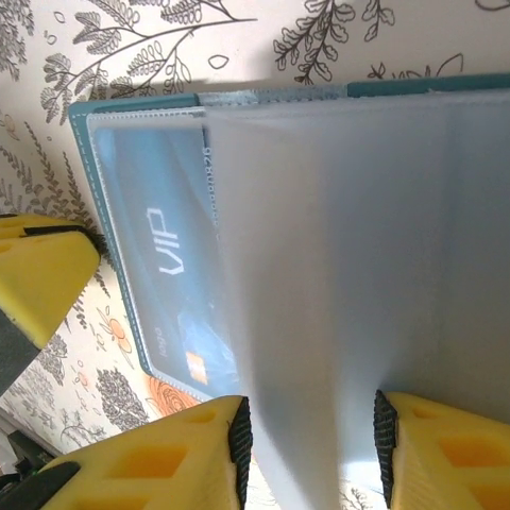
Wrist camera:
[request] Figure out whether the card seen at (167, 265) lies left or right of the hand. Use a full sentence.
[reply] The card seen at (167, 265) lies to the gripper's left.
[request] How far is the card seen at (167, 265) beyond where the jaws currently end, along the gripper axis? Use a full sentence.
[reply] The axial distance from the jaws to the card seen at (167, 265) is 0.041 metres.
